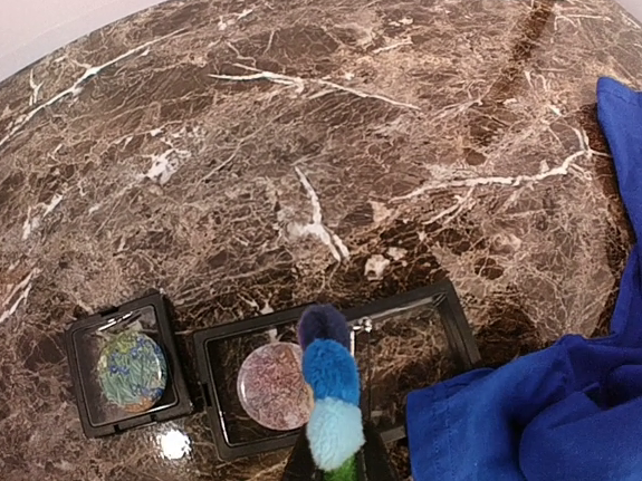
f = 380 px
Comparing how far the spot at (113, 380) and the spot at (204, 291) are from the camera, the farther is the spot at (204, 291).
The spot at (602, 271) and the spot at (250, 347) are 23.5cm apart.
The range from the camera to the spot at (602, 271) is 21.5cm.
